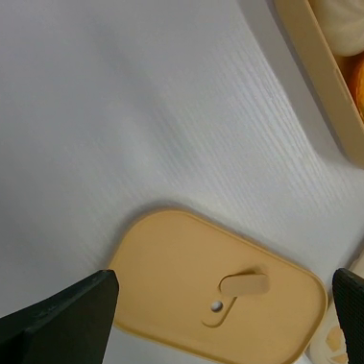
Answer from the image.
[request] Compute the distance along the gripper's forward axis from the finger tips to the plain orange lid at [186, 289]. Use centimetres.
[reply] 6.9 centimetres more.
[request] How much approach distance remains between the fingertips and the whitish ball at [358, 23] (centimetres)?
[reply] 17.2 centimetres in the pointing direction.
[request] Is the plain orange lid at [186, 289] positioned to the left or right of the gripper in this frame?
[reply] Left, as far as I can tell.
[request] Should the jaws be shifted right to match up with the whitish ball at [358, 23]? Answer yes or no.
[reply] Yes.
